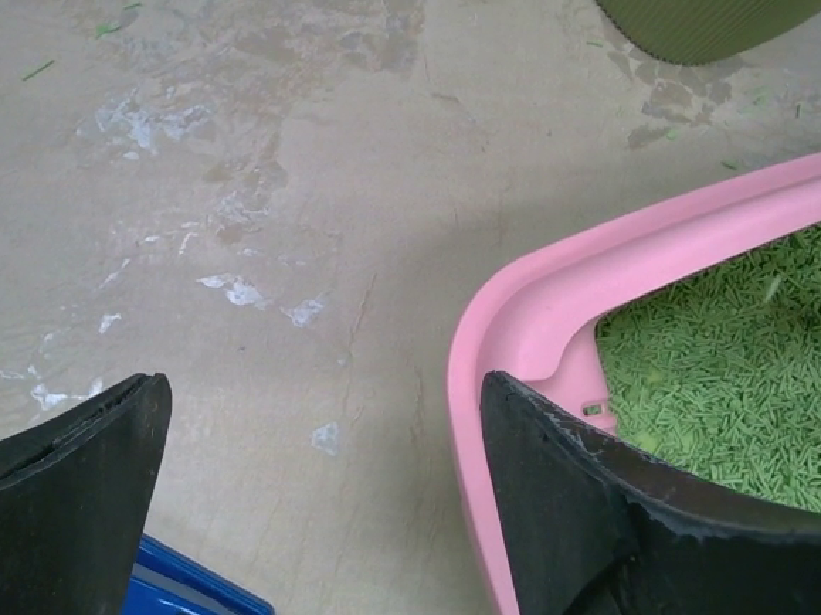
the green pellet litter at column 728, row 377 left or right of hand: right
fingertips to the green pellet litter at column 728, row 377 along approach axis (centimeters): 10.7
